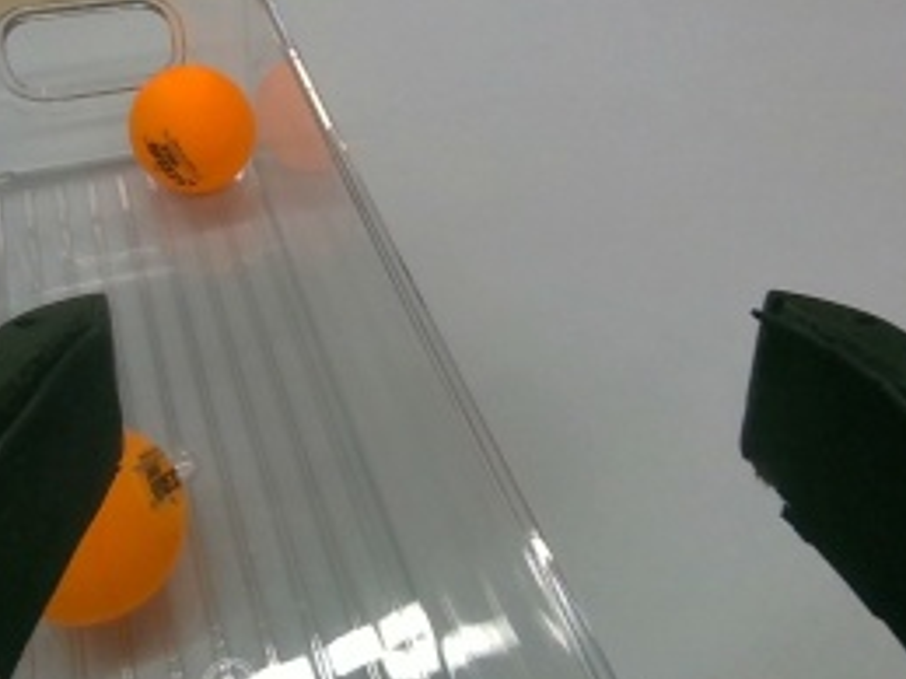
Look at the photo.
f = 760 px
Planning a pinch grasp: is the orange ball at (190, 110) narrower than the 2 centimeters finger gap?
=> nope
How far off is the orange ball at (190, 110) from whoever took this picture?
=> Looks like 23.0 centimeters.
